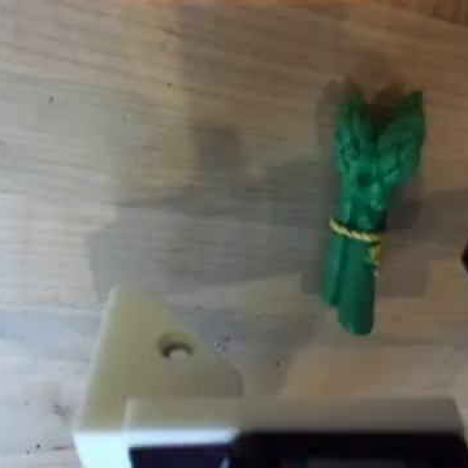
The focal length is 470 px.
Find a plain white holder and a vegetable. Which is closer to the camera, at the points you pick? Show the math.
Plain white holder: at (155, 377), depth ~ 10.6 cm
Vegetable: at (362, 207), depth ~ 18.3 cm
Compare the depths: 10.6 < 18.3
Closer: plain white holder
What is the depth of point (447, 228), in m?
0.221
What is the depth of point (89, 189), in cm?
17.2
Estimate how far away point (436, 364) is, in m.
0.259
